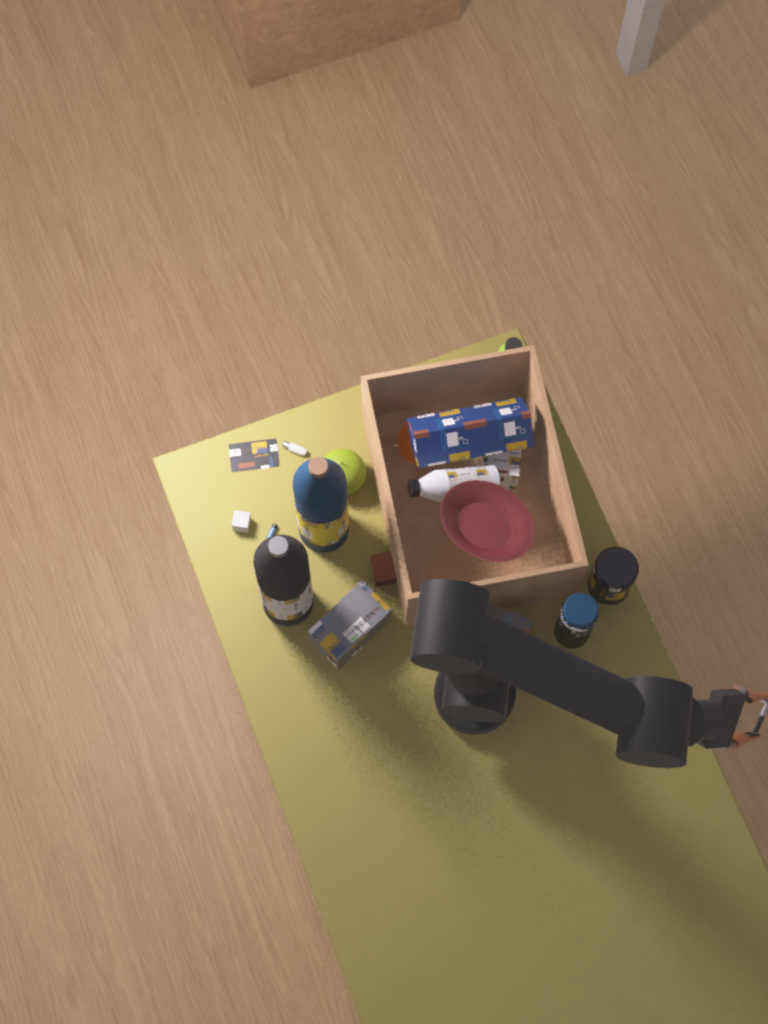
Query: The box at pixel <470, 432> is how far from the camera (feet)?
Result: 9.3 feet
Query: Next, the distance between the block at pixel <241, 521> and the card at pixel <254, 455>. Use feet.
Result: 0.4 feet
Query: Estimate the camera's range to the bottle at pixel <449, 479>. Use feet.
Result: 9.2 feet
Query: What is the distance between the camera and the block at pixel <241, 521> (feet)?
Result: 9.6 feet
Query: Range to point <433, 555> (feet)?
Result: 9.6 feet
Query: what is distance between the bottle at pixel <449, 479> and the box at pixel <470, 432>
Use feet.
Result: 0.3 feet
